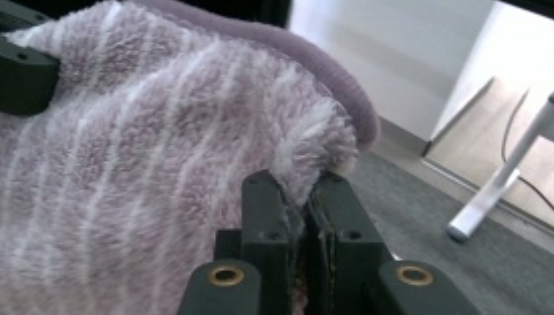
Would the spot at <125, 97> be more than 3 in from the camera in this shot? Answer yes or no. yes
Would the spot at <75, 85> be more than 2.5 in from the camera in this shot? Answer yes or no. yes
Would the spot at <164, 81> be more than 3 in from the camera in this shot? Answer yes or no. yes
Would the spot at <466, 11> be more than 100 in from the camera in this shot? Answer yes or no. no
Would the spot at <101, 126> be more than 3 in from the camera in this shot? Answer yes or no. yes
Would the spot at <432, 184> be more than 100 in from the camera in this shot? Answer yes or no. no
